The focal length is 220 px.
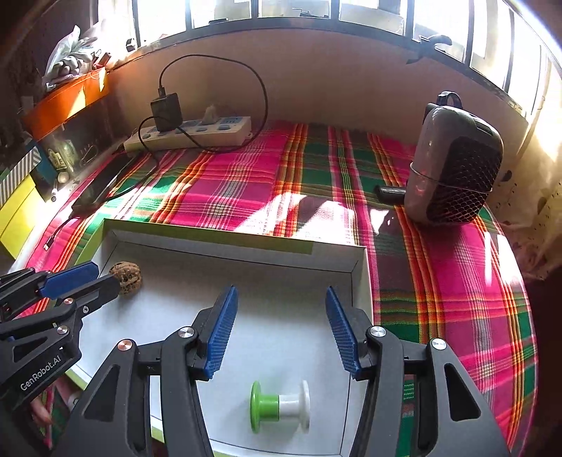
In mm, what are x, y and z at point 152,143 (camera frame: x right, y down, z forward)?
(-231, -168, 317)

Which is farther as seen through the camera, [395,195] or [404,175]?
[404,175]

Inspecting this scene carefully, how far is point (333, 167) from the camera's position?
0.28 metres

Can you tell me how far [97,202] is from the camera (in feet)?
0.73

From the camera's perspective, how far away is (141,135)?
0.33 metres

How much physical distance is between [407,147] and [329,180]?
0.23m

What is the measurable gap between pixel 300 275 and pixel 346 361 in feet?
0.31

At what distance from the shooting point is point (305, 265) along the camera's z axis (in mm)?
167

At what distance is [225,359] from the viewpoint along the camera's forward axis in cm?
12.6

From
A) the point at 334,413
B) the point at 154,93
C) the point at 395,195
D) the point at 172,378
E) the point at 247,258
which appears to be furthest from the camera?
the point at 154,93

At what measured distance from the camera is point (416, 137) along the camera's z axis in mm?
347

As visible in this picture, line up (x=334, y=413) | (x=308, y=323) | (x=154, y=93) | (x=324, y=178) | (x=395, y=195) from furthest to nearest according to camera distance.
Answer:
(x=154, y=93) → (x=324, y=178) → (x=395, y=195) → (x=308, y=323) → (x=334, y=413)

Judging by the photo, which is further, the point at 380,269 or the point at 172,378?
the point at 380,269

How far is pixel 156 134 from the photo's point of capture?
0.32m

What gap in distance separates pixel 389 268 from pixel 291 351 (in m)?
0.11

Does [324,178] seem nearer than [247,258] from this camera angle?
No

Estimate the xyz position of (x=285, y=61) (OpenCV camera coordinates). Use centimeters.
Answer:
(1.1, -31.2, 29.4)

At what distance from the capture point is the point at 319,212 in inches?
8.44

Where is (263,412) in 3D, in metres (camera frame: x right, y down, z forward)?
(-0.009, 0.094, 0.086)

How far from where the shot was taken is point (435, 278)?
0.536ft

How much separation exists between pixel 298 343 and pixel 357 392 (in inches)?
2.14

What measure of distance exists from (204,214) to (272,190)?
79 millimetres

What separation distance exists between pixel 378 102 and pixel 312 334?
401 millimetres
